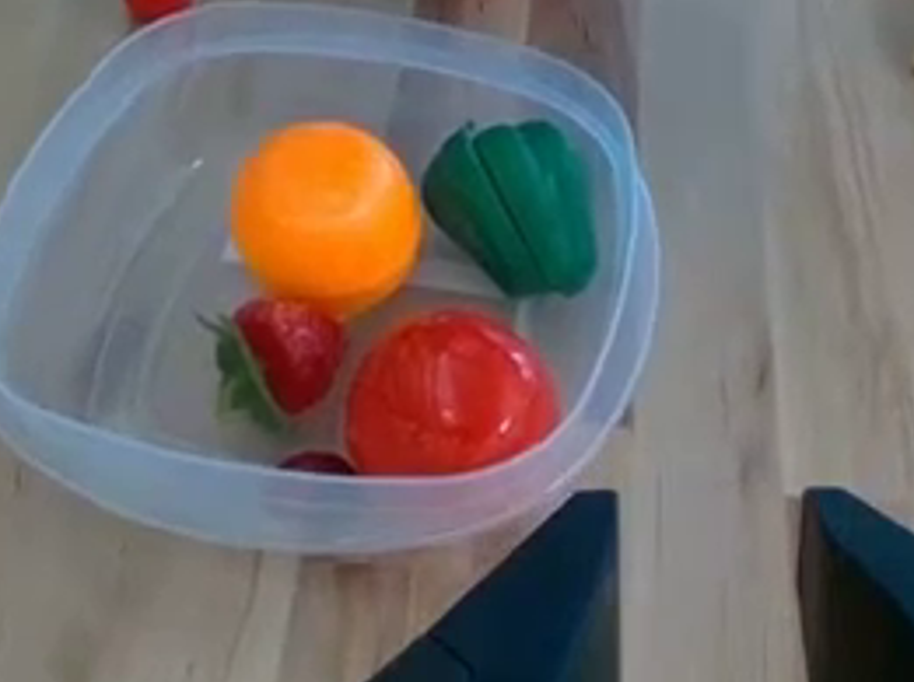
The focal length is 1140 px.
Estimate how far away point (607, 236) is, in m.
0.373
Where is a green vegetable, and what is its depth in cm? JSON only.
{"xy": [520, 201], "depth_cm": 32.9}
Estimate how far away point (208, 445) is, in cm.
30.9
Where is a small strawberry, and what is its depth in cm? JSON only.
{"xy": [281, 351], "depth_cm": 30.2}
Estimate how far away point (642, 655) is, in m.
0.293
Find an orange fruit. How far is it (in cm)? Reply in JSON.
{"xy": [327, 208], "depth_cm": 30.5}
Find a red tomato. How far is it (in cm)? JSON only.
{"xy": [446, 393], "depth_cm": 28.4}
